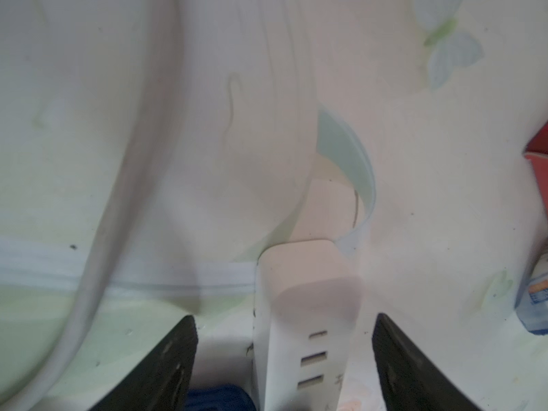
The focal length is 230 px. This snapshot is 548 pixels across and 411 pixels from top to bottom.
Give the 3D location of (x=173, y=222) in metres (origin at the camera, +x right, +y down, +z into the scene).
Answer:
(-0.037, 0.006, 0.088)

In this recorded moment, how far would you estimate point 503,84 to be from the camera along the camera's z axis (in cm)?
10.7

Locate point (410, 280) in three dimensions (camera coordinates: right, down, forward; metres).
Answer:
(0.086, 0.044, 0.142)

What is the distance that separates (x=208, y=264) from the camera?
98 mm

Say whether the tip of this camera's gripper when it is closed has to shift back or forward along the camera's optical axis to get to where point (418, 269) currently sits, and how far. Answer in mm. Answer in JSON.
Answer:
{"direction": "forward", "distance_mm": 43}

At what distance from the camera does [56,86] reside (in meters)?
0.066

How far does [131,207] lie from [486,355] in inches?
12.83

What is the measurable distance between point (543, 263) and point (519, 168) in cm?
9.0

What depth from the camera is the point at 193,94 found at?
0.075 metres

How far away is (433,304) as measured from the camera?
0.524ft

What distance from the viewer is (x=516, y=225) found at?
154 mm

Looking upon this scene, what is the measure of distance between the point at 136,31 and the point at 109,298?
8.6 centimetres

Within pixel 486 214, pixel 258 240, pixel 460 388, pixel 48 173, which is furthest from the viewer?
pixel 460 388

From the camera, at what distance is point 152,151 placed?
7.8 cm

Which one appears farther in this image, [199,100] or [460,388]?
[460,388]

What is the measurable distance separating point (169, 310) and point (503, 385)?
0.396 m

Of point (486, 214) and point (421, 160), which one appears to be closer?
point (421, 160)

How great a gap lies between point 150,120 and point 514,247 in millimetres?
244

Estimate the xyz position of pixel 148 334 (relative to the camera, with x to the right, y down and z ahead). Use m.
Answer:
(-0.053, 0.051, 0.103)

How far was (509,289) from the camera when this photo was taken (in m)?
0.185

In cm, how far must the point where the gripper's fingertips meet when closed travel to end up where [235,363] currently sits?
4.8

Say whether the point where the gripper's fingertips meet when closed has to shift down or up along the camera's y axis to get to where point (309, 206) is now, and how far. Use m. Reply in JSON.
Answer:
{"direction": "up", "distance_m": 0.047}

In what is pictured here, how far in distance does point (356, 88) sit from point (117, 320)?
5.04 inches

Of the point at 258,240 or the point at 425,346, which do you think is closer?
the point at 258,240

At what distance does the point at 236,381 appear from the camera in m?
0.130

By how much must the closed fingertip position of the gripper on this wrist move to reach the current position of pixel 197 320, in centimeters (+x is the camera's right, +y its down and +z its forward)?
(-4.0, 0.0, 1.1)

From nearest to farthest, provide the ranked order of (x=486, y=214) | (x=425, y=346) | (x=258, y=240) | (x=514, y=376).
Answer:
(x=258, y=240), (x=486, y=214), (x=425, y=346), (x=514, y=376)
